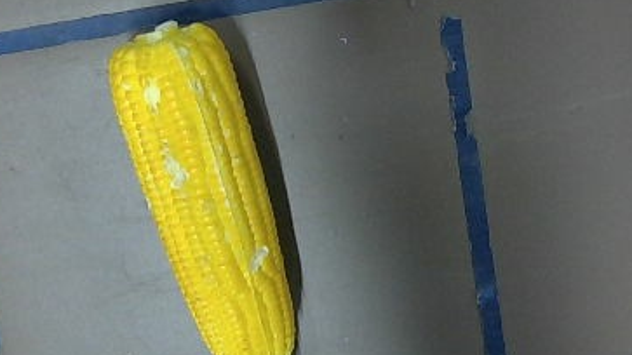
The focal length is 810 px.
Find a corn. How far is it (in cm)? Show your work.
Position in the image: (174, 87)
Opposite edges: (160, 239), (270, 205)
Apparent span = sqrt((270 - 160)^2 + (239 - 205)^2) = 115 px
Actual span ≈ 4.8 cm
Depth = focal length * actual span / apparent span = 810 * 4.8 / 115 = 33.8 cm
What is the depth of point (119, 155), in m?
0.374
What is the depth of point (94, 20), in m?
0.362
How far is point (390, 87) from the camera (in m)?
0.368
